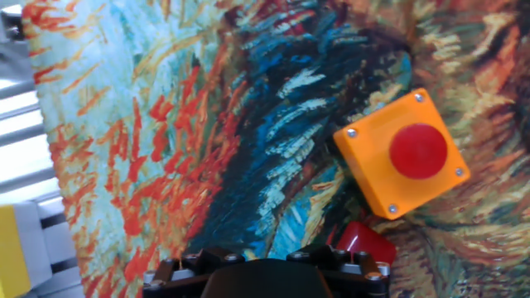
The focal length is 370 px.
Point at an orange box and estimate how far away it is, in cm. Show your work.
Pixel: (396, 145)
Opposite edges: (377, 110), (427, 201)
Size in the image = √((427 - 377)² + (201 - 110)²) = 104 px
Real size ≈ 7.7 cm
Depth = focal length × real size / size in the image = 370 × 7.7 / 104 = 27.4 cm
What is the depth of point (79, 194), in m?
0.329
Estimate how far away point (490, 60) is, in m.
0.355
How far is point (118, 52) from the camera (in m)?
0.339
